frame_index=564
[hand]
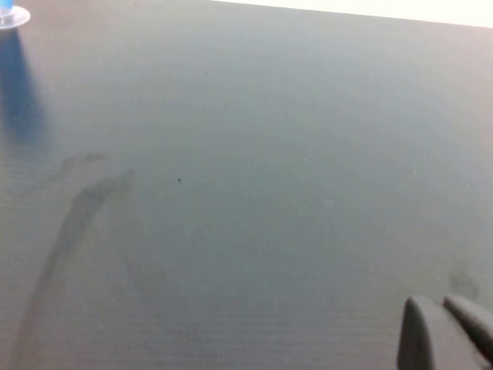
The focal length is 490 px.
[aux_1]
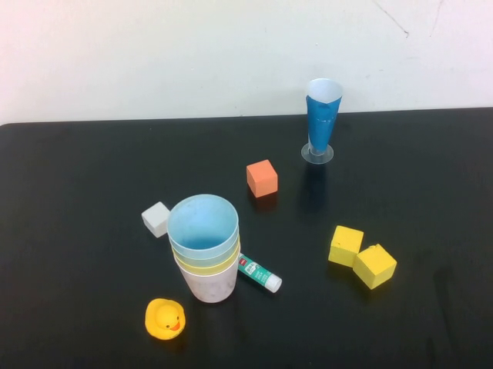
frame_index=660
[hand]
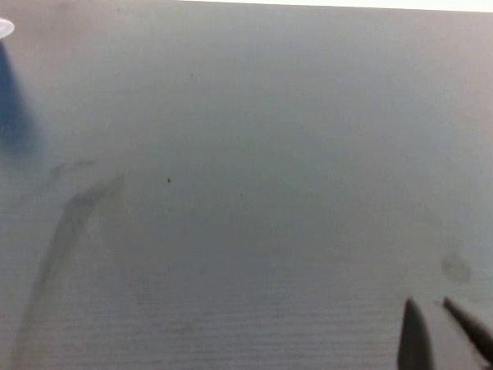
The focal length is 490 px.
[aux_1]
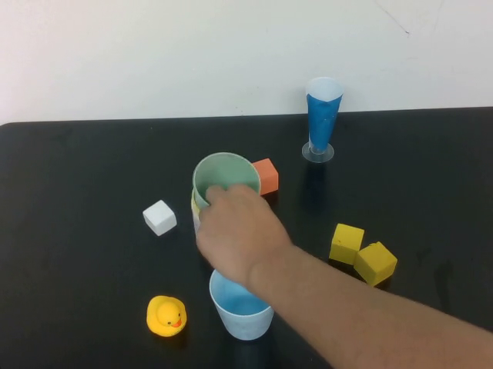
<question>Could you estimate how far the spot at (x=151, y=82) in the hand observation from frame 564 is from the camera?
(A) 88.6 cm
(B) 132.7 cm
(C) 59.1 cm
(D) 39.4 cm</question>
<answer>D</answer>
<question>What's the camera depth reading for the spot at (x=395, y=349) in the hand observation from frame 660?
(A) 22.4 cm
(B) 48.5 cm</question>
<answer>A</answer>
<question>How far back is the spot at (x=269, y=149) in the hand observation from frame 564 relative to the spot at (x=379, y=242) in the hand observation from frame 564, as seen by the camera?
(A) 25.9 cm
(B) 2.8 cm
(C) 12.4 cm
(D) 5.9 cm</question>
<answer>D</answer>
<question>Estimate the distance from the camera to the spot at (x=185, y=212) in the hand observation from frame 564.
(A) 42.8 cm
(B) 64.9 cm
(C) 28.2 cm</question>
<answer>C</answer>
